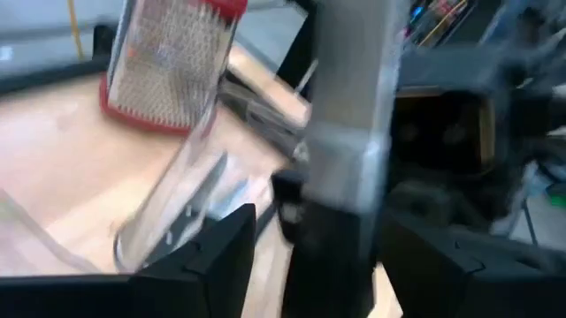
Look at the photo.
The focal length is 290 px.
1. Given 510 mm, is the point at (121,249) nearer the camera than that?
Yes.
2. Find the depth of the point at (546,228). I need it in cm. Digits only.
294.5
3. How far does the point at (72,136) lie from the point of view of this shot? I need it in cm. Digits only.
33.6
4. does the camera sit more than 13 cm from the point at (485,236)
No.
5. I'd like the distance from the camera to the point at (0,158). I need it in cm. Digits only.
28.7
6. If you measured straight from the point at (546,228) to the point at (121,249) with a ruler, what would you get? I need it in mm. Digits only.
3961
